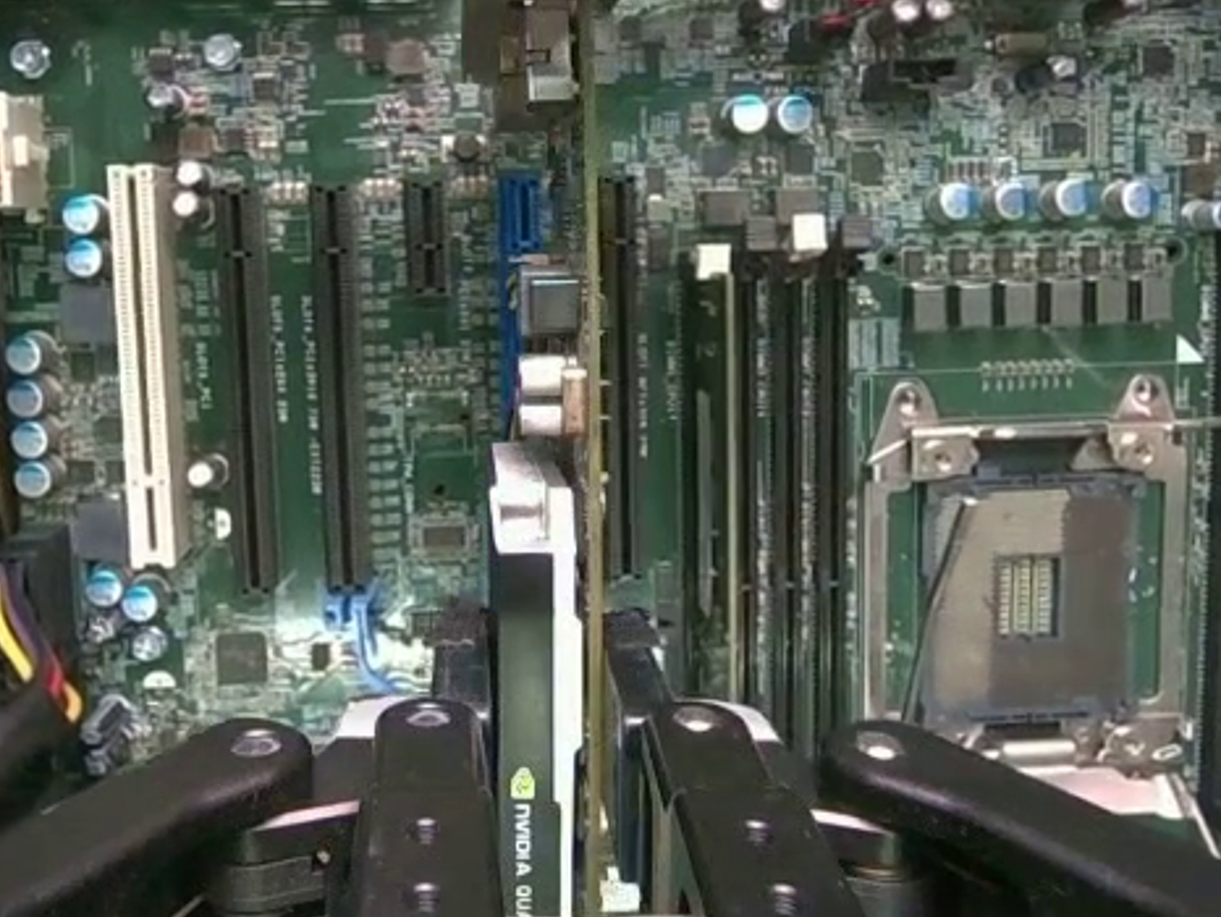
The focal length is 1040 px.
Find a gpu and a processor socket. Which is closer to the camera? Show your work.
Gpu: pixel (535, 692), depth ≈ 13.3 cm
Processor socket: pixel (1020, 590), depth ≈ 24.0 cm
Compare the depths: 13.3 < 24.0
Closer: gpu
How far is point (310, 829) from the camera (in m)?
0.094
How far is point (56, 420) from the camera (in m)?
0.229
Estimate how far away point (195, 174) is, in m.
0.217
